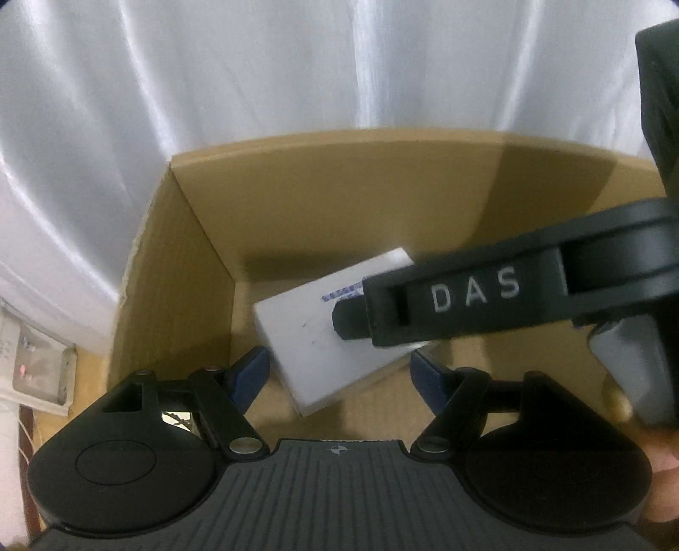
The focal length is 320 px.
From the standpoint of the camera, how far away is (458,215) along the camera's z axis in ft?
0.698

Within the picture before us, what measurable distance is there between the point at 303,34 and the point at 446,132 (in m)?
0.130

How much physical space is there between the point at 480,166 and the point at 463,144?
2.2 centimetres

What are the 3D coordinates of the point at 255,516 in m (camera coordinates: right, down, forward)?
(-0.014, 0.039, 0.042)

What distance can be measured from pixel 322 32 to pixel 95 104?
212 mm

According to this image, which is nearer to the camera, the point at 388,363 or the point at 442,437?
the point at 442,437

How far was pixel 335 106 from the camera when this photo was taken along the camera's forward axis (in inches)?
8.82

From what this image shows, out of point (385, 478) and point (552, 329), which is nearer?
point (385, 478)

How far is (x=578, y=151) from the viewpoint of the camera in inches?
6.36

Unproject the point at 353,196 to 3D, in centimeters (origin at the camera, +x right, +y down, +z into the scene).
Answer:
(0.8, -5.7, 19.4)

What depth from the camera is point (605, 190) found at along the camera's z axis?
18.4cm

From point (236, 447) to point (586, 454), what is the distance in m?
0.080

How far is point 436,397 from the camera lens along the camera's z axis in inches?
4.20

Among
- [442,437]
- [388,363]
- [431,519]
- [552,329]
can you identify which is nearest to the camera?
[431,519]

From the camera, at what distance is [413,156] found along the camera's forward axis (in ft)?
0.564

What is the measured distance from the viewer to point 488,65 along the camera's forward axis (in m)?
0.194

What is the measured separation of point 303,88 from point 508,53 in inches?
6.95

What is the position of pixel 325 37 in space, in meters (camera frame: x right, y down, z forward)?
(-0.010, -0.181, 0.179)

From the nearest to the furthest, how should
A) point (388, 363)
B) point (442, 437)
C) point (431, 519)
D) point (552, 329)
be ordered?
1. point (431, 519)
2. point (442, 437)
3. point (388, 363)
4. point (552, 329)

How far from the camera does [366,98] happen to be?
220 mm

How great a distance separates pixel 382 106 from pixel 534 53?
0.153 meters

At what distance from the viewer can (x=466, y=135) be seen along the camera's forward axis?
16.4 cm
